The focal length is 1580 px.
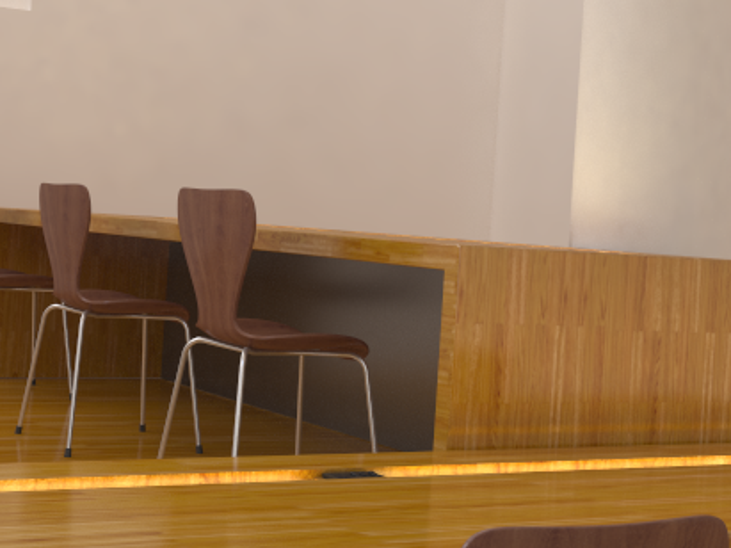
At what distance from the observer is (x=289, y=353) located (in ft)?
11.4

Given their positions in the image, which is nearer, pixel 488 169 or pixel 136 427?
pixel 136 427

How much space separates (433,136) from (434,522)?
5053 millimetres

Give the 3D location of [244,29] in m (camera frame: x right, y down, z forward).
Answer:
(-0.51, -1.03, 6.67)

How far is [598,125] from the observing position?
384 cm

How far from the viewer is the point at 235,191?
3.25m

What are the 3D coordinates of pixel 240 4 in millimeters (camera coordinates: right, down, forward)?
(-524, -1138, 6656)

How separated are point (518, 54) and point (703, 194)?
11.6ft

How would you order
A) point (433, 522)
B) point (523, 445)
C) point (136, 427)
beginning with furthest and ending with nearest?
1. point (136, 427)
2. point (523, 445)
3. point (433, 522)

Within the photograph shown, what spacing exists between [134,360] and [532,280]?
10.5 ft

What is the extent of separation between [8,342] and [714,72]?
298 centimetres

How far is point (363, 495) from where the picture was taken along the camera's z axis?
2.39 meters

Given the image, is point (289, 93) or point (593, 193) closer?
point (593, 193)

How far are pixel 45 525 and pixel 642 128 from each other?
2.13 metres

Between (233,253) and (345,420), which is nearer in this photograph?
(233,253)

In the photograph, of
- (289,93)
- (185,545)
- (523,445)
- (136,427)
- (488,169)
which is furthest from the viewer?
(488,169)

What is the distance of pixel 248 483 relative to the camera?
8.02 feet

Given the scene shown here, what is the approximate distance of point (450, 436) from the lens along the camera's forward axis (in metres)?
2.94

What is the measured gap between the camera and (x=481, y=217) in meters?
7.32

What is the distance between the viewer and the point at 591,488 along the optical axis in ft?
8.44

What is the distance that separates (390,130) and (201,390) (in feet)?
6.04

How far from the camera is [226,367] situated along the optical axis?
552 cm

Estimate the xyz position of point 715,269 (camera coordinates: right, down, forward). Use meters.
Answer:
(0.73, -0.01, 3.24)
